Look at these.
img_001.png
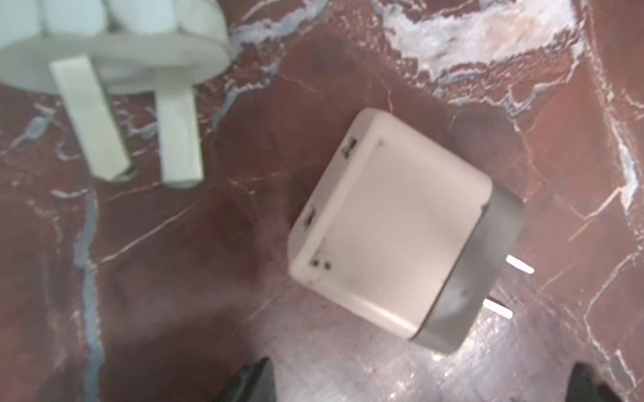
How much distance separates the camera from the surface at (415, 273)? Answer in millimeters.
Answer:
99 mm
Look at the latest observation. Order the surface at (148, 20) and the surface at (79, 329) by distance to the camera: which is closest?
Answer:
the surface at (148, 20)
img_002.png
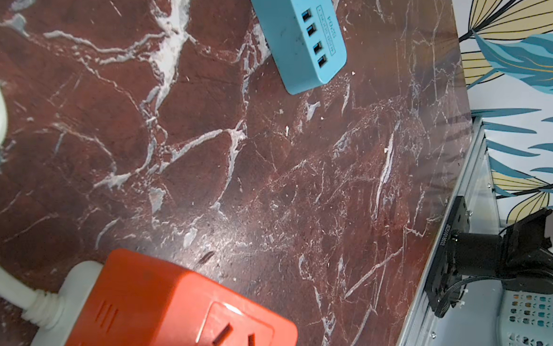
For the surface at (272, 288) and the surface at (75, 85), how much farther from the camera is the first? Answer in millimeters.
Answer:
99 mm
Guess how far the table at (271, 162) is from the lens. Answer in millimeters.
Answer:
248 mm
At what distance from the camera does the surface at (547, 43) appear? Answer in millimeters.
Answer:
627 mm
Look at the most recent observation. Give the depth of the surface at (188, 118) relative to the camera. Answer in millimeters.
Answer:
192 mm
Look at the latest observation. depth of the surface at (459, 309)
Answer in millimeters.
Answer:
590 mm
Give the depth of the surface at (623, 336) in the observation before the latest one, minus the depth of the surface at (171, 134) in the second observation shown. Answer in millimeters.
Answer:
-37 mm
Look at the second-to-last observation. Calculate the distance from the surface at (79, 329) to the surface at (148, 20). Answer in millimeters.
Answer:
80 mm
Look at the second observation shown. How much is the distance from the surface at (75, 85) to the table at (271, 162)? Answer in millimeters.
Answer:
142 mm
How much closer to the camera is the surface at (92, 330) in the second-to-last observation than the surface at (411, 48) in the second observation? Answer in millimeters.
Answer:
344 mm
